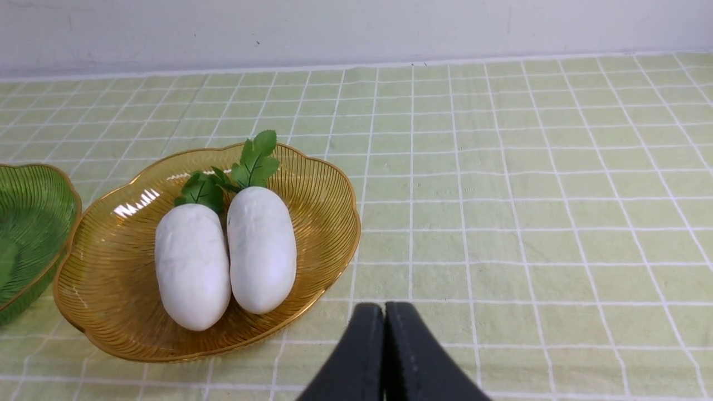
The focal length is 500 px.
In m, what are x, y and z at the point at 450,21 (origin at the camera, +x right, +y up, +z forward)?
(0.110, 0.249, 0.669)

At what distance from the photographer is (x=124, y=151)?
60.0 cm

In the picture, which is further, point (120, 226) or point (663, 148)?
point (663, 148)

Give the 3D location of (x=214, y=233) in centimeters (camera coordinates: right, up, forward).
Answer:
(-12.6, -1.9, 41.8)

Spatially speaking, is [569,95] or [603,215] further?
[569,95]

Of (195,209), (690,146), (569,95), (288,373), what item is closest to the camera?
(288,373)

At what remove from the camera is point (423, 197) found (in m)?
0.495

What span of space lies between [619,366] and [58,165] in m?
0.603

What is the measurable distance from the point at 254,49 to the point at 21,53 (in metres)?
0.360

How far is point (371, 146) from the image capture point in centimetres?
56.5

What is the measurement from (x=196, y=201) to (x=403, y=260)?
7.63 inches

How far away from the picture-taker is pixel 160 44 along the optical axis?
731mm

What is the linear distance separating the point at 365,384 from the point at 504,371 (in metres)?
0.302

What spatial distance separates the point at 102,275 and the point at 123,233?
47 millimetres

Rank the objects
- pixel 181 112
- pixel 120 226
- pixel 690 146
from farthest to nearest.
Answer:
pixel 181 112
pixel 690 146
pixel 120 226

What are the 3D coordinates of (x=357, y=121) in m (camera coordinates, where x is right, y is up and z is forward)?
(-0.012, 0.106, 0.605)

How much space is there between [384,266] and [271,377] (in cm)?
13.0

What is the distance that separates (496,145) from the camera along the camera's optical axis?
547 mm

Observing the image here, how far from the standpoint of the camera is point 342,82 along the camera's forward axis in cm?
67.8

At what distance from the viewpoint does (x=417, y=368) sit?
8.5 centimetres

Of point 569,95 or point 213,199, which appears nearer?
point 213,199

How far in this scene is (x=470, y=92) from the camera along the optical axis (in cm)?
63.1

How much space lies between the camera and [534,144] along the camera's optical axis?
54.1 centimetres
